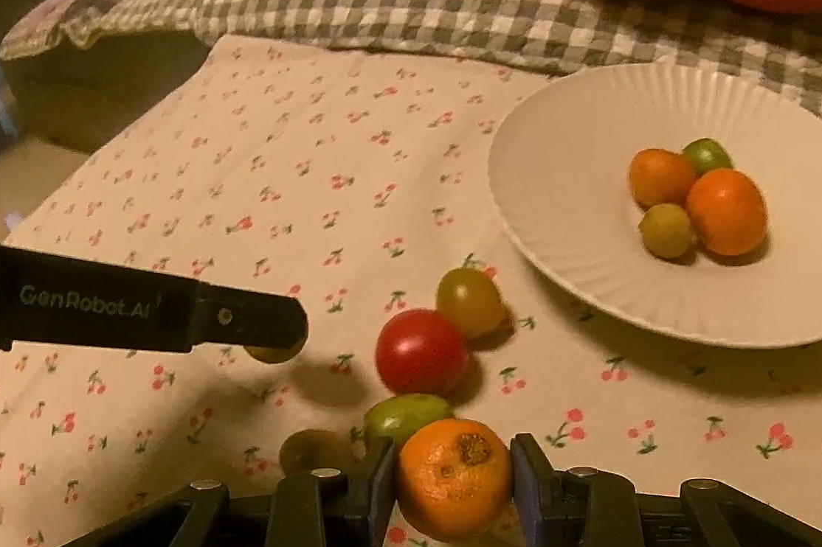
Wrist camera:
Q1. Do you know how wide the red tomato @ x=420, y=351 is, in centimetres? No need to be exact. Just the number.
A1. 4

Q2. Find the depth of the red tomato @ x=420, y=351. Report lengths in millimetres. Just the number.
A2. 211

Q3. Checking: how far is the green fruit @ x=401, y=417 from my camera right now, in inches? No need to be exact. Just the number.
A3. 8

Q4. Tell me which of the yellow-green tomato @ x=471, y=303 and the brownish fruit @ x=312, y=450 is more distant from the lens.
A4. yellow-green tomato

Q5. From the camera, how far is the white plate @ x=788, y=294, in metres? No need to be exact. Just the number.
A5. 0.21

